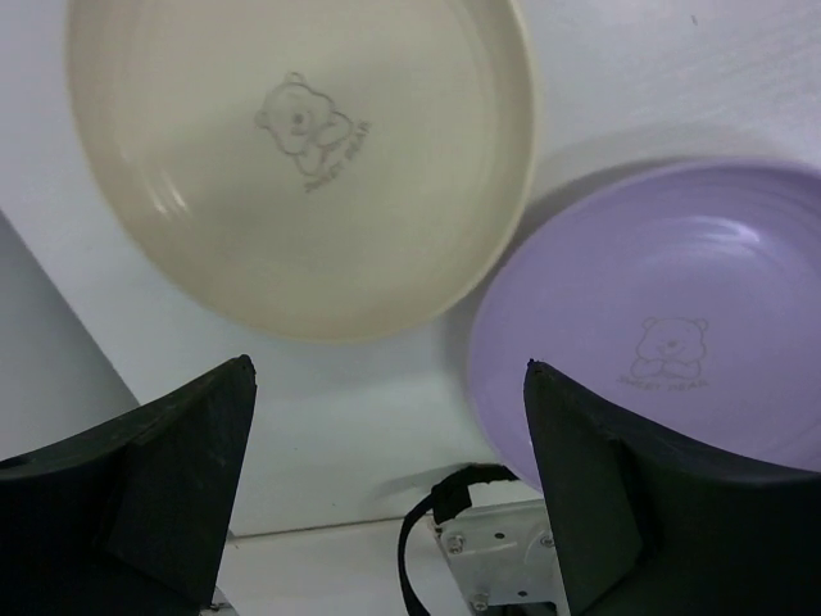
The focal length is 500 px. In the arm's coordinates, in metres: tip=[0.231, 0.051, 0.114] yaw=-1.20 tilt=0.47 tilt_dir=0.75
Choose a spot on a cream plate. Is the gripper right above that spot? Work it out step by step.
Cream plate: pixel (317, 161)
Where the gripper would land: (441, 255)
Offset right in the picture ≈ -0.058 m
Offset up in the picture ≈ 0.044 m
Picture right, in the arm's axes = (cos(yaw), sin(yaw)) = (cos(-1.20), sin(-1.20)) = (0.362, -0.932)
Picture up, in the arm's axes = (-sin(yaw), cos(yaw)) = (0.932, 0.362)
Move = offset right × picture right + offset up × picture up = -0.058 × (0.362, -0.932) + 0.044 × (0.932, 0.362) = (0.020, 0.070) m
Target = tip + move = (0.231, 0.051) + (0.020, 0.070) = (0.251, 0.121) m
Distance to move = √(0.020² + 0.070²) = 0.073 m
Lined up (within 0.02 m)? 0.073 ≥ 0.02, so no
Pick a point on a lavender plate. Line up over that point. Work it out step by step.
Lavender plate: pixel (668, 291)
Where the gripper would land: (441, 255)
Offset right in the picture ≈ 0.108 m
Offset up in the picture ≈ -0.013 m
Picture right, in the arm's axes = (cos(yaw), sin(yaw)) = (cos(-1.20), sin(-1.20)) = (0.362, -0.932)
Picture up, in the arm's axes = (-sin(yaw), cos(yaw)) = (0.932, 0.362)
Move = offset right × picture right + offset up × picture up = 0.108 × (0.362, -0.932) + (-0.013) × (0.932, 0.362) = (0.027, -0.105) m
Target = tip + move = (0.231, 0.051) + (0.027, -0.105) = (0.258, -0.054) m
Distance to move = √(0.027² + (-0.105)²) = 0.108 m
Already lined up (within 0.02 m)? 0.108 ≥ 0.02, so no
